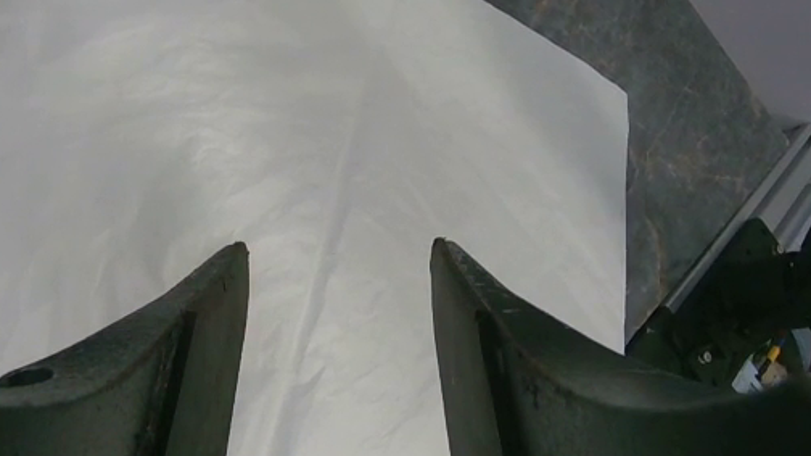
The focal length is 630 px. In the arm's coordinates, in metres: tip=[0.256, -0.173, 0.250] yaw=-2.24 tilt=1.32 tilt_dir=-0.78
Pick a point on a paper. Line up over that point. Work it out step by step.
Paper: at (181, 62)
Where the gripper would land: (175, 370)
Error right in the image ≈ -0.019 m
Error up in the image ≈ 0.193 m
Image right, in the arm's axes = (cos(yaw), sin(yaw)) = (cos(-2.24), sin(-2.24)) = (-0.620, -0.784)
Image up, in the arm's axes = (-sin(yaw), cos(yaw)) = (0.784, -0.620)
Move = error right × image right + error up × image up = -0.019 × (-0.620, -0.784) + 0.193 × (0.784, -0.620) = (0.163, -0.105) m
Target = tip + move = (0.256, -0.173) + (0.163, -0.105) = (0.419, -0.278) m
Length of the move = √(0.163² + (-0.105)²) = 0.194 m
Lined up before the move (within 0.02 m)? 0.194 ≥ 0.02, so no
